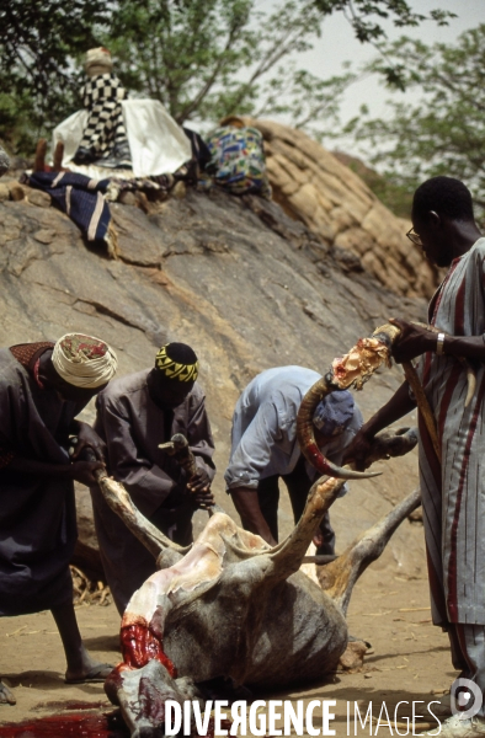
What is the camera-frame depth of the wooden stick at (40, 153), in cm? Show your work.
Opposite edges: (42, 138), (39, 171)
Physical size across the view ≈ 34.3 cm
Size in the image = √((42 - 39)² + (171 - 138)²) = 33 px
Focal length ≈ 920 px
Depth = focal length · physical size / size in the image = 920 · 34.3 / 33 = 956.2 cm
